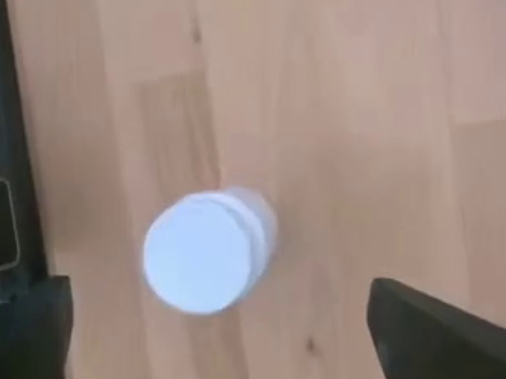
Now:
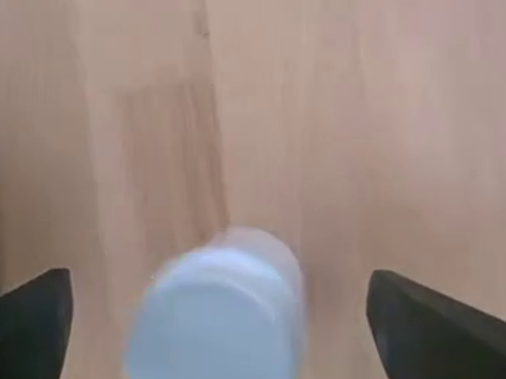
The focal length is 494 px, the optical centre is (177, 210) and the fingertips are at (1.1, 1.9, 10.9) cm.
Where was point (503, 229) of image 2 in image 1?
[423, 179]
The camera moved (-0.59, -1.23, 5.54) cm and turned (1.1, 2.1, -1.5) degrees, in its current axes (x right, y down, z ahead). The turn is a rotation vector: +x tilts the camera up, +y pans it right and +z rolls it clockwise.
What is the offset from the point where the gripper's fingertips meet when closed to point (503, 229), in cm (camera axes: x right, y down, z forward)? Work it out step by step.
Match in image 1: (423, 179)
Lens distortion: small
Corrected for the turn = (423, 179) rotated by (-1.1, -2.1, 1.5) degrees = (401, 195)
Disparity in x = 401 - 503 = -102 px
Pixels from centre = 401 - 177 = 224 px
Depth = (focal length * move right - pixels from centre * move ahead) / disparity = (494 * (-0.59) - 224 * 5.54) / (-102) = (-291.46 - 1240.96) / (-102) = -1532.42 / (-102) = 15.0 cm
Right of the camera = (x - centre x) * depth / focal length = (503 - 177) * 15.0 / 494 = 9.9 cm
Down from the camera = (y - centre y) * depth / focal length = (229 - 210) * 15.0 / 494 = 0.6 cm
From the fingertips = (right, down, depth) - fingertips = (9.9, 0.6, 15.0) - (1.1, 1.9, 10.9) = (8.8, -1.3, 4.1) cm
Between the fingers? no
